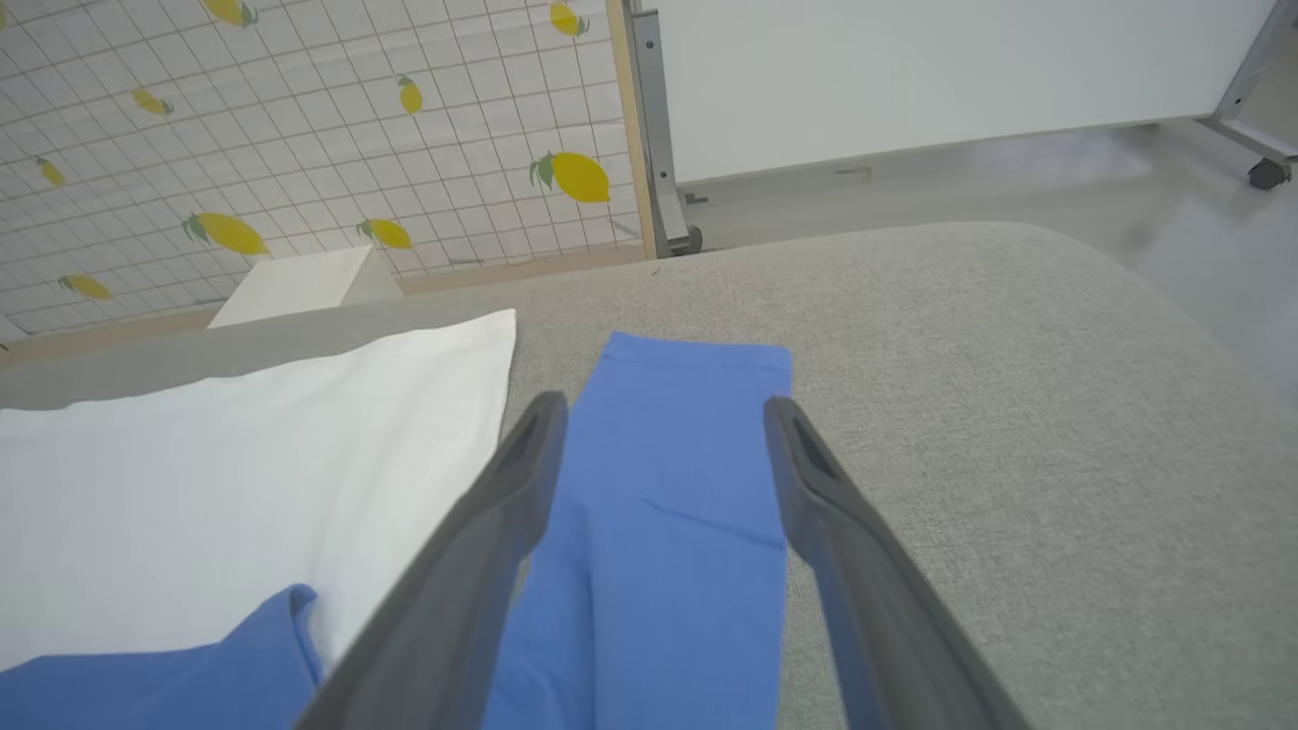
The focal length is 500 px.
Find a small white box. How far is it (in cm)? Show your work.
Position in the image: (303, 285)
Endpoints: (231, 294), (387, 268)
Size in pixels = sqrt((387 - 231)^2 + (294 - 268)^2) = 158 px
Actual size ≈ 24.6 cm
Distance = focal length * actual size / size in pixels = 500 * 24.6 / 158 = 77.8 cm
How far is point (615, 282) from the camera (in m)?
0.35
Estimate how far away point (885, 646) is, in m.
0.06
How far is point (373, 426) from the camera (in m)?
0.26
